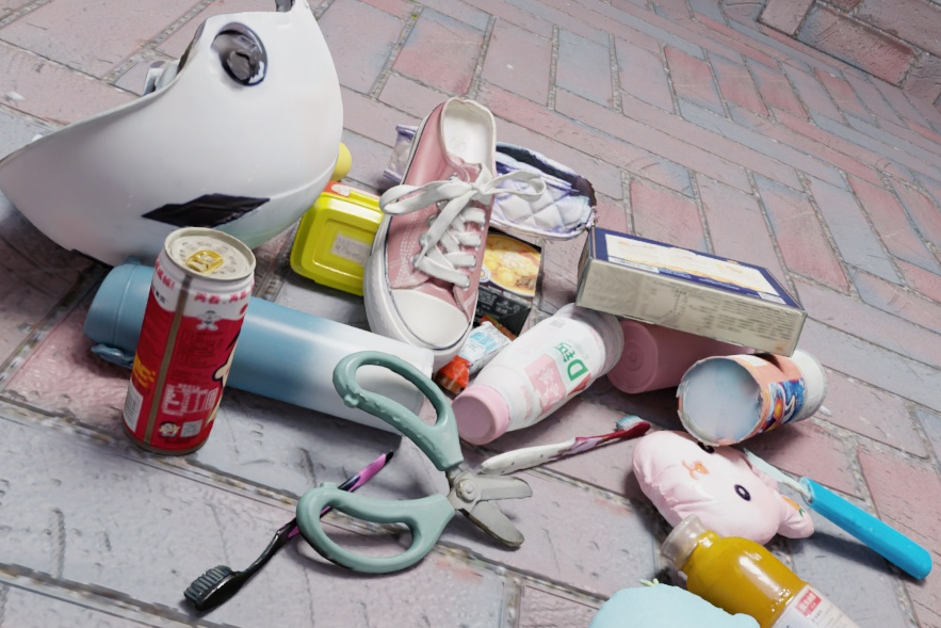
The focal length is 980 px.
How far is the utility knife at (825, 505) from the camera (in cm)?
79.2
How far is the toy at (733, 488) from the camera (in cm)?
76.0
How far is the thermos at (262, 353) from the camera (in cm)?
65.6
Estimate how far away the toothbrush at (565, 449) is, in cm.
75.5
